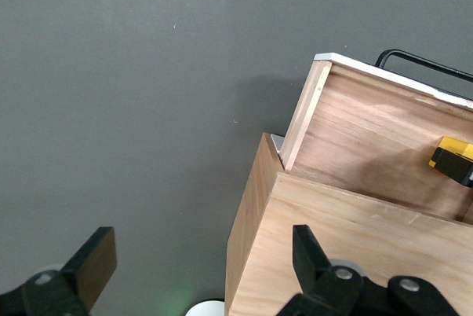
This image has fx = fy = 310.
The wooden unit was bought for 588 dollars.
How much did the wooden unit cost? The wooden unit cost 588 dollars.
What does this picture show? A robot gripper is near a light wooden unit with an open drawer that holds a yellow and black object.
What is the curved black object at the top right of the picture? A handle
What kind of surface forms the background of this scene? A plain grey surface
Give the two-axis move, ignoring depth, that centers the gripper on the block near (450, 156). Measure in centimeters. 31.9 right, then 0.5 up
